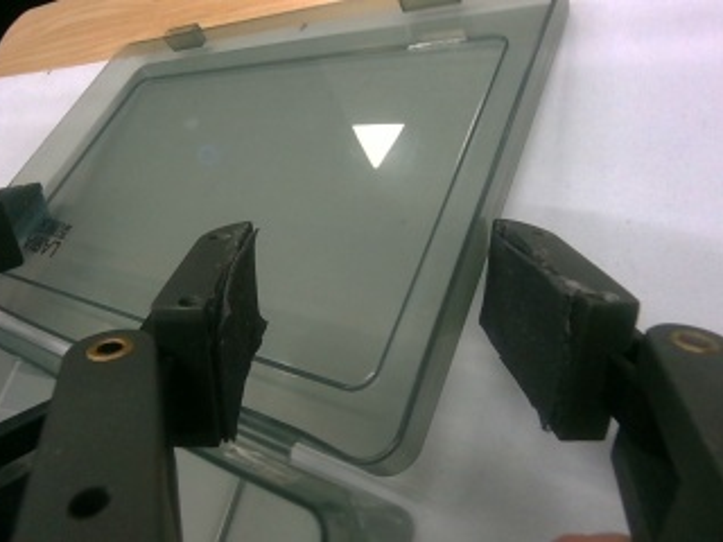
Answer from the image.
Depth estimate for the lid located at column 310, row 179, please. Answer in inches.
6.2
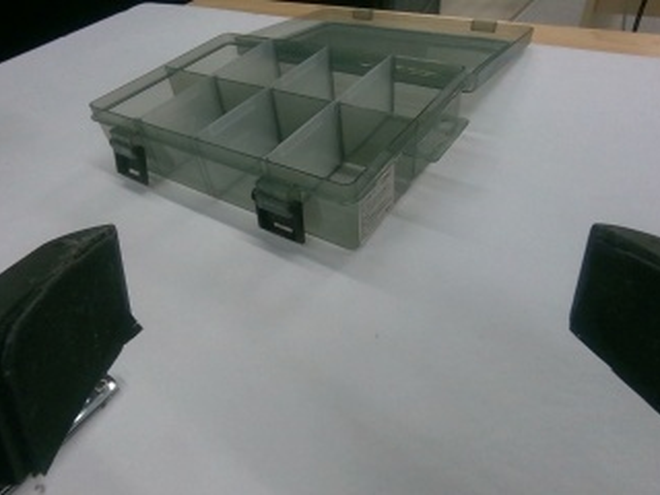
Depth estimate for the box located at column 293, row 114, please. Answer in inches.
10.6
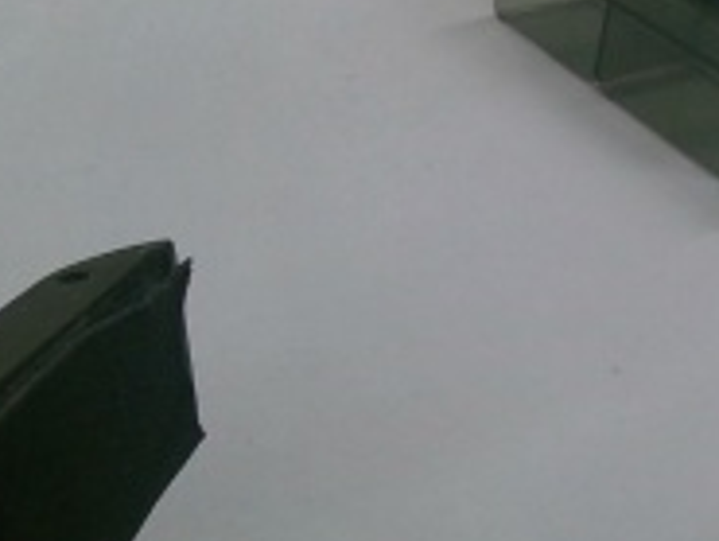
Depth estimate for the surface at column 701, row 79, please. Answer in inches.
9.2
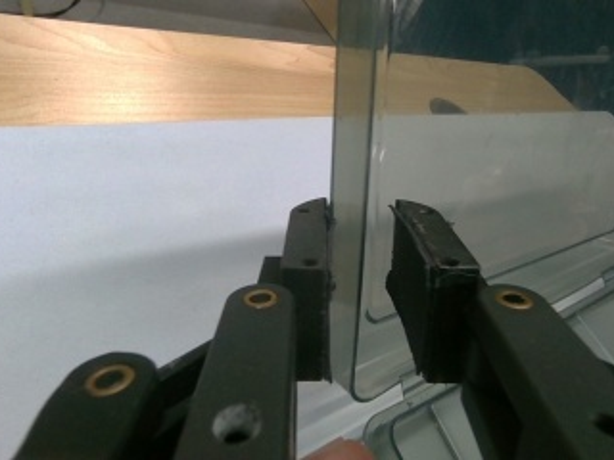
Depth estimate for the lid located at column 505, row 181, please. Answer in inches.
6.9
